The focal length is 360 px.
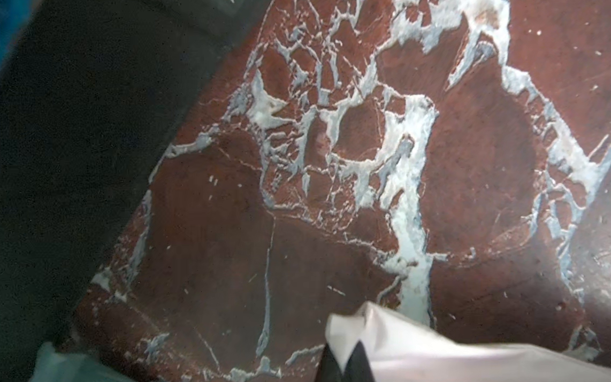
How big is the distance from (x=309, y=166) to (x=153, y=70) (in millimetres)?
70

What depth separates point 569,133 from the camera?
5.11 inches

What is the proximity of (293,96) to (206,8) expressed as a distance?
50mm

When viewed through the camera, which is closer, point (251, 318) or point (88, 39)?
point (88, 39)

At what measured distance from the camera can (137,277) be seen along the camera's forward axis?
19.0 centimetres

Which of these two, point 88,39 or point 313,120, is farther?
point 313,120

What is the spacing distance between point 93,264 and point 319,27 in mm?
145

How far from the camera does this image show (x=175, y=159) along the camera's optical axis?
0.178 meters

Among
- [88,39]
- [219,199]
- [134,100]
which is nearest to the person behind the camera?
[88,39]

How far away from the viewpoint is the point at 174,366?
0.189 meters

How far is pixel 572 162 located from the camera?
0.429ft

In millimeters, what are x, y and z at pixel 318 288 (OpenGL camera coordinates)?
(7, -40, -165)

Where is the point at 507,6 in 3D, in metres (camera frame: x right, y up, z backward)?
(0.082, 0.070, -0.131)

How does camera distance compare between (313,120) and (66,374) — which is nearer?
(313,120)

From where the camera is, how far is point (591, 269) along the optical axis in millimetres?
133

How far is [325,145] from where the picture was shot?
0.516 feet

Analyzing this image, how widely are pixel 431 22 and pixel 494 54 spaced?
2.8 centimetres

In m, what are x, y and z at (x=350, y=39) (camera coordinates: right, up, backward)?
(0.020, 0.062, -0.149)

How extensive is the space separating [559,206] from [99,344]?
0.221m

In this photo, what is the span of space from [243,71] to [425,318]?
12.9 cm

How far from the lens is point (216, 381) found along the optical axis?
0.183 metres

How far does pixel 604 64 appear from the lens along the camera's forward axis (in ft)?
0.405

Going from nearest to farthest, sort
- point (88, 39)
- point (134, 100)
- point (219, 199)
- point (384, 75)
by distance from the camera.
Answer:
point (88, 39) → point (134, 100) → point (384, 75) → point (219, 199)
